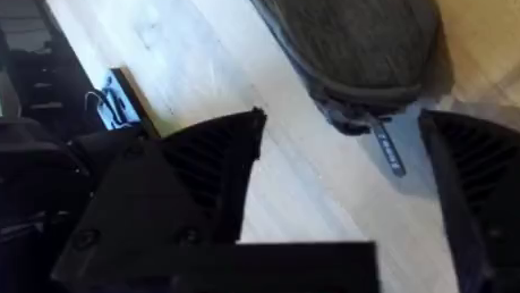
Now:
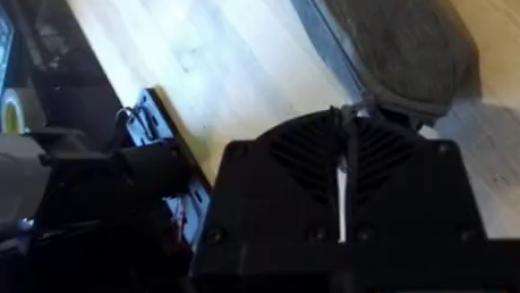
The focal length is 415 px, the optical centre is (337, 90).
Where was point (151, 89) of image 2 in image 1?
[116, 69]
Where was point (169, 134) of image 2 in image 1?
[136, 118]
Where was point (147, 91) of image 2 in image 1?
[112, 72]
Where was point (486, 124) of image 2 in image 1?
[468, 103]
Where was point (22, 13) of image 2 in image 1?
out of view
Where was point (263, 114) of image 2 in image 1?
[226, 95]
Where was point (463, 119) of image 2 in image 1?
[441, 98]
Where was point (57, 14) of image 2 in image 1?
out of view
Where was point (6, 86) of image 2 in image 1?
out of view
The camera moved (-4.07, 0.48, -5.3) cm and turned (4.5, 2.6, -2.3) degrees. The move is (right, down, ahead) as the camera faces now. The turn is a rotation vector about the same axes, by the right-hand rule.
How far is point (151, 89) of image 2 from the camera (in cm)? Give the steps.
Same point in image 1: (116, 69)
Lens distortion: small
With the camera's turn undone = (116, 69) rotated by (-4.5, -2.6, 2.3) degrees = (92, 92)
Shift in x = 92 - 151 = -59 px
Pixels from centre = 92 - 337 = -245 px
Depth = (focal length * move right - pixels from centre * move ahead) / shift = (415 * (-4.07) - (-245) * (-5.3)) / (-59) = (-1689.05 - 1298.5) / (-59) = -2987.55 / (-59) = 50.6 cm
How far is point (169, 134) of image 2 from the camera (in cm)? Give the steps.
Same point in image 1: (136, 118)
Lens distortion: small
With the camera's turn undone = (136, 118) rotated by (-4.5, -2.6, 2.3) degrees = (109, 143)
Shift in x = 109 - 169 = -60 px
Pixels from centre = 109 - 337 = -228 px
Depth = (focal length * move right - pixels from centre * move ahead) / shift = (415 * (-4.07) - (-228) * (-5.3)) / (-60) = (-1689.05 - 1208.4) / (-60) = -2897.45 / (-60) = 48.3 cm
